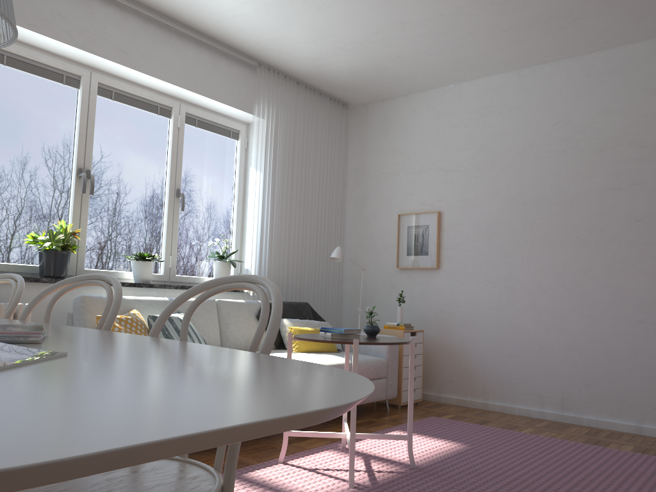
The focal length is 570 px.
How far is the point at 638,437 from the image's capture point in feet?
13.0

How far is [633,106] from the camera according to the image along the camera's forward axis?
14.1 feet

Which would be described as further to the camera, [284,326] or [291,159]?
[291,159]

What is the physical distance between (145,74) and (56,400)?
13.3ft

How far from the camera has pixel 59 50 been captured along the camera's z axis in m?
3.77

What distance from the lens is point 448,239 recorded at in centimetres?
516

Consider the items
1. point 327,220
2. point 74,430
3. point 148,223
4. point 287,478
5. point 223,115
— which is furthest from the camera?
point 327,220

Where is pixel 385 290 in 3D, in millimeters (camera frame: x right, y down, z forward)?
(565, 337, 5531)

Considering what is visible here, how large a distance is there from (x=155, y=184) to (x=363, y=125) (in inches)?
93.3

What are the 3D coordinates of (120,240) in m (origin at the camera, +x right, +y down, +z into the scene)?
(-1.54, -0.11, 4.22)

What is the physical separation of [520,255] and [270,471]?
2.90 metres

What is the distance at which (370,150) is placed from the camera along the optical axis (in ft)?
19.0

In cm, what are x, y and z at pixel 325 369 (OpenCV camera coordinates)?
(0, 16, 78)

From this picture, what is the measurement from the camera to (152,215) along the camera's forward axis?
4.43 meters

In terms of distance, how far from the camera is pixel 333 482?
2.69 meters

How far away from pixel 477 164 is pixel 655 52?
1548 millimetres

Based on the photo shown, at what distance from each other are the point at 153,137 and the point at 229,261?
1.14 metres

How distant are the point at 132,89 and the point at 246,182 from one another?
1276 mm

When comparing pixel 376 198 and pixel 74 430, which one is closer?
pixel 74 430

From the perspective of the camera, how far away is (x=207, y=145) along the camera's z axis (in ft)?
16.0

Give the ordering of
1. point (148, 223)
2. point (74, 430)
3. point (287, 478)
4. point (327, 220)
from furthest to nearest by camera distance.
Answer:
1. point (327, 220)
2. point (148, 223)
3. point (287, 478)
4. point (74, 430)

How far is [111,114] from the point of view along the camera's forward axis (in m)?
4.18

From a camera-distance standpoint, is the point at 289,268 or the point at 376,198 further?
the point at 376,198
